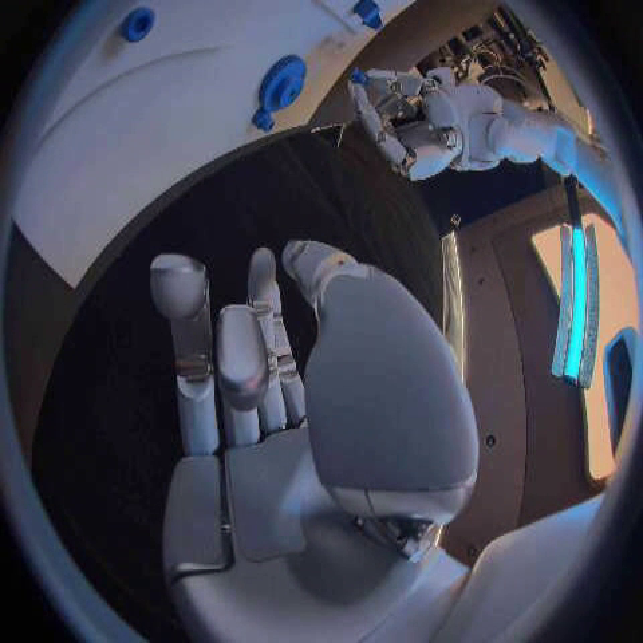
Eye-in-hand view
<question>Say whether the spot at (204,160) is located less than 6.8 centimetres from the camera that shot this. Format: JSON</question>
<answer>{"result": false}</answer>
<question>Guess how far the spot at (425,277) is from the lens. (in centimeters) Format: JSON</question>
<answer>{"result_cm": 165.2}</answer>
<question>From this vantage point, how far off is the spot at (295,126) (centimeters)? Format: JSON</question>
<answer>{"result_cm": 25.2}</answer>
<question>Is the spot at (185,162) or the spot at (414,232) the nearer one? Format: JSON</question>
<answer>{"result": "spot at (185,162)"}</answer>
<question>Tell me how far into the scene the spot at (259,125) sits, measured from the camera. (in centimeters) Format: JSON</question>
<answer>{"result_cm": 15.6}</answer>
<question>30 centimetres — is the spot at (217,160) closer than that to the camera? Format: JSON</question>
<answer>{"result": true}</answer>
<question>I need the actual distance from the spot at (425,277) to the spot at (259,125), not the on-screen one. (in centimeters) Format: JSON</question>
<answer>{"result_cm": 191.1}</answer>
